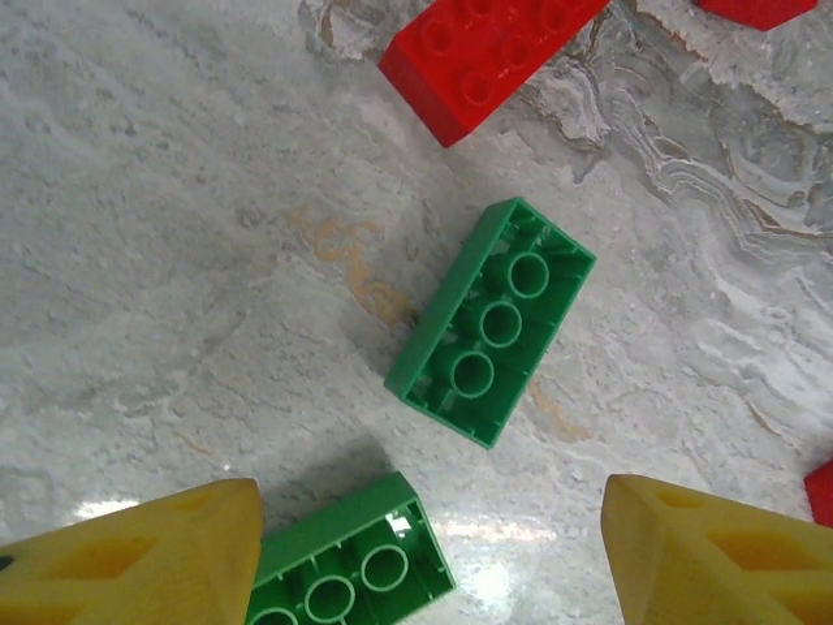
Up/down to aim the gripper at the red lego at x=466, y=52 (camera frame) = up
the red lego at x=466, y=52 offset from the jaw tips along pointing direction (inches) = 3.4
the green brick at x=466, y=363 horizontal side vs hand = right
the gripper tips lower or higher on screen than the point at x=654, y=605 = higher
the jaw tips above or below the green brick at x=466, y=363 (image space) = below
